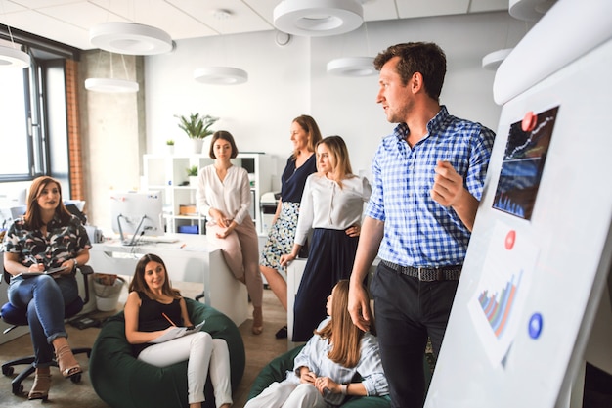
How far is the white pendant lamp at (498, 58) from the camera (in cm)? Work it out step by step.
Edges: (481, 66), (512, 48)
Actual size ≈ 28.9 cm
Apparent size = √((512 - 481)² + (66 - 48)²) = 36 px
Focal length ≈ 440 px
Depth = focal length × actual size / apparent size = 440 × 28.9 / 36 = 353.2 cm
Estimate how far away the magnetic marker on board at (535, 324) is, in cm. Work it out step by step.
Edges: (537, 312), (533, 339)
Actual size ≈ 3.4 cm
Apparent size = √((537 - 533)² + (339 - 312)²) = 27 px
Depth = focal length × actual size / apparent size = 440 × 3.4 / 27 = 55.4 cm
